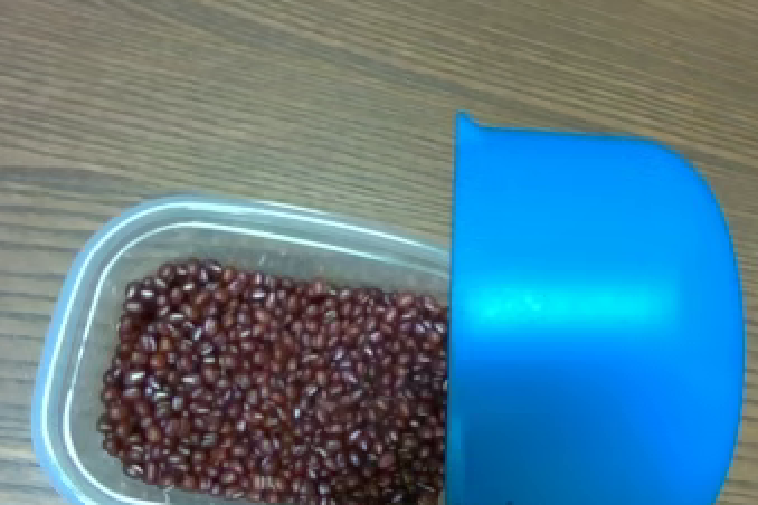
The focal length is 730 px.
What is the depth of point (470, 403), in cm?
10.4
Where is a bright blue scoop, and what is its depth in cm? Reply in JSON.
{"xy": [595, 298], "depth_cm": 10.6}
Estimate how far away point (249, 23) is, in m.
0.35
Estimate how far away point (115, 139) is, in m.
0.32
